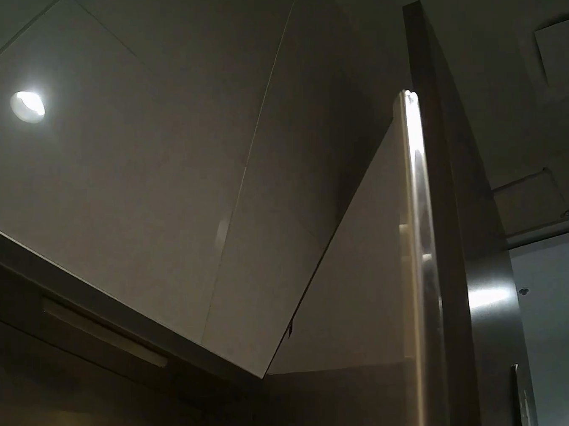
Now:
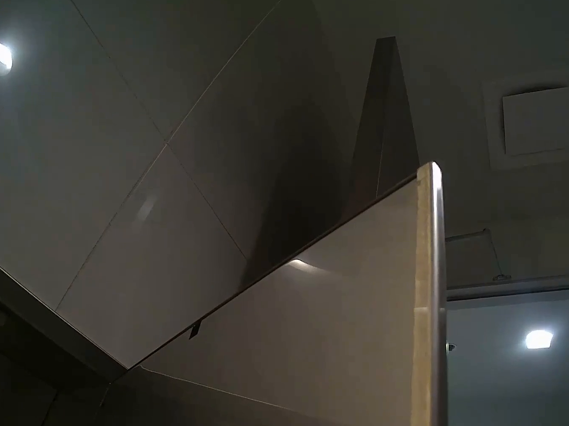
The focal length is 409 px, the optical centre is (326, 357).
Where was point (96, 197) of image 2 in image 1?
[204, 234]
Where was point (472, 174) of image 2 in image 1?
[520, 114]
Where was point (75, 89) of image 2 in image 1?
[160, 137]
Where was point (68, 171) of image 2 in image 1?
[177, 216]
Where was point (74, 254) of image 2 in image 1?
[201, 289]
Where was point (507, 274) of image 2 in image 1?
out of view
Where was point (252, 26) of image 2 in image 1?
[282, 26]
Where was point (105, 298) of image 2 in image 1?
[233, 322]
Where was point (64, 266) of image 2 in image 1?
[196, 303]
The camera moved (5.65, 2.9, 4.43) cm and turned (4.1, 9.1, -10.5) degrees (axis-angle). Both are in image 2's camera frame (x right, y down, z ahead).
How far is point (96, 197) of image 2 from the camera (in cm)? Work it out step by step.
Match in image 1: (204, 234)
Lens distortion: too large to triangulate
Depth by eye: about 41.3 cm
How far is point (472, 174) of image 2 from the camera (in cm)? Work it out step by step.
Match in image 1: (520, 114)
Lens distortion: too large to triangulate
Depth by eye: about 149.5 cm
